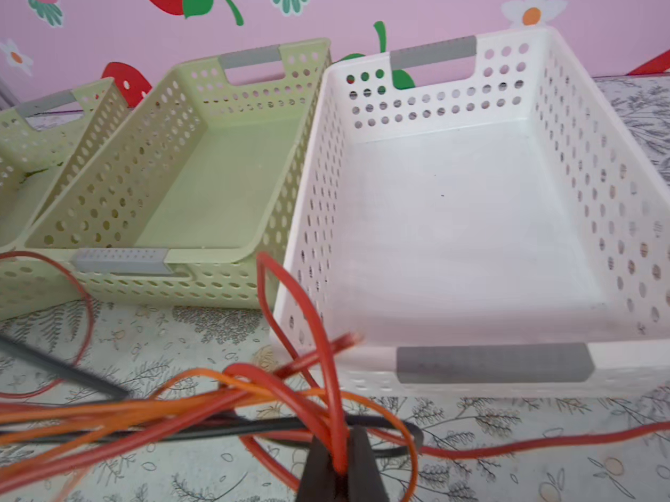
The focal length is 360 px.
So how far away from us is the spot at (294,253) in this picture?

Roughly 22 centimeters.

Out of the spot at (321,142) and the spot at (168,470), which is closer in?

The spot at (168,470).

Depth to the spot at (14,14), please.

Roughly 58 centimeters.

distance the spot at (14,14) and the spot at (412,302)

Roughly 76 centimeters.

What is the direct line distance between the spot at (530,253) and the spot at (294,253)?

Roughly 18 centimeters.

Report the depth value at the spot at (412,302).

Roughly 27 centimeters.

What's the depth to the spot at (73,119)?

Roughly 50 centimeters.

